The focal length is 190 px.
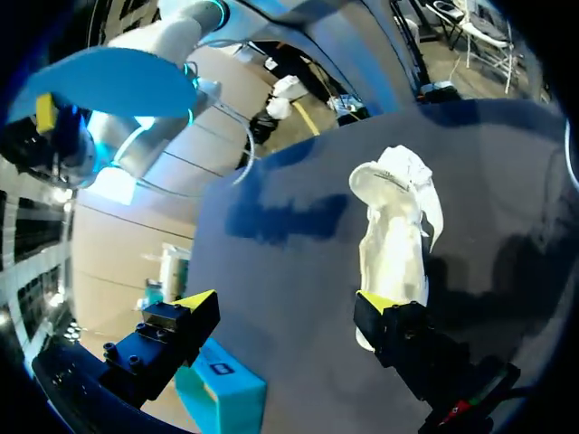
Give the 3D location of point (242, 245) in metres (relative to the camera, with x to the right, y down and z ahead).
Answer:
(-0.133, 0.071, 0.557)

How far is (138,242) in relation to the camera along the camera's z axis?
5.280 feet

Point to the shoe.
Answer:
(393, 234)

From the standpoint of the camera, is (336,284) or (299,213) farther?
(299,213)

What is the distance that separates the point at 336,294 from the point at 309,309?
0.215ft

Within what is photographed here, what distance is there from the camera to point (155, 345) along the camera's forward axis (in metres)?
0.05

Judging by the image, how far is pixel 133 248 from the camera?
1567 mm

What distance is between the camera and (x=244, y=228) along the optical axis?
573 millimetres

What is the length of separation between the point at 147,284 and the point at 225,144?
177.9 centimetres

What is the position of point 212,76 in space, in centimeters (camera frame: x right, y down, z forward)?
(-95.4, -183.5, 176.2)

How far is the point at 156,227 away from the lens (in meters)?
1.73

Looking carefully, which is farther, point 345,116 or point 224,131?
point 224,131

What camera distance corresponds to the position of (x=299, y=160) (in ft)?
1.57

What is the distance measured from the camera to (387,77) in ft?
1.45

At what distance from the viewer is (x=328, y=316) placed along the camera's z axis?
31.1 cm

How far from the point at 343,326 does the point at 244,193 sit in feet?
1.64

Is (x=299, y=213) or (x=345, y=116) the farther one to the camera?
(x=345, y=116)

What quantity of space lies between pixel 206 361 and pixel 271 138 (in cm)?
224.8
